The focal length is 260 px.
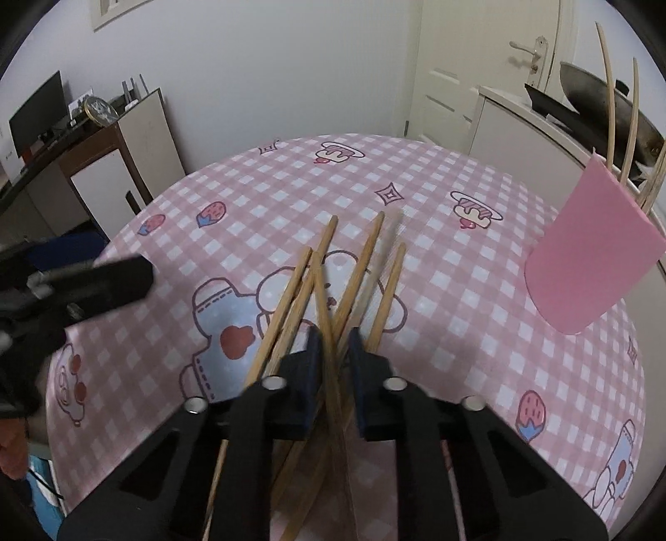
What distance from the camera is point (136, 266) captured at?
0.075 m

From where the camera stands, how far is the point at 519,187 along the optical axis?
0.230m

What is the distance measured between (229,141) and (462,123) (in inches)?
48.90

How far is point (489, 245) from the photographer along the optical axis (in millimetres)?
174

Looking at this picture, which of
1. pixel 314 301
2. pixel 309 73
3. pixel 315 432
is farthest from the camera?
pixel 309 73

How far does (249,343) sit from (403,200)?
0.160 meters

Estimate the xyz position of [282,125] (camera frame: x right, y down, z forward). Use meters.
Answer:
(-0.280, -0.834, 1.288)

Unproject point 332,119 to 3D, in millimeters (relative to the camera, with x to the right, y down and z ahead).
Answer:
(6, -902, 1341)

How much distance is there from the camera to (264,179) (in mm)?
224

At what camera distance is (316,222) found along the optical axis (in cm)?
18.7

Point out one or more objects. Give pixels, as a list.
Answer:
- pink cup [590, 258]

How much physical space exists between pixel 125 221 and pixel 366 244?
40.88 inches

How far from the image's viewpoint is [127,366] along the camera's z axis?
117 millimetres

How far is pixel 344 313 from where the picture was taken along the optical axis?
141mm

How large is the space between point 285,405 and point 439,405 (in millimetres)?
48

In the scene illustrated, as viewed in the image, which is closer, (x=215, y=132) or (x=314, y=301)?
(x=314, y=301)

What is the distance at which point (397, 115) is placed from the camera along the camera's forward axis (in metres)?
1.395

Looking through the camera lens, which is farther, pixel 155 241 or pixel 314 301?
pixel 155 241
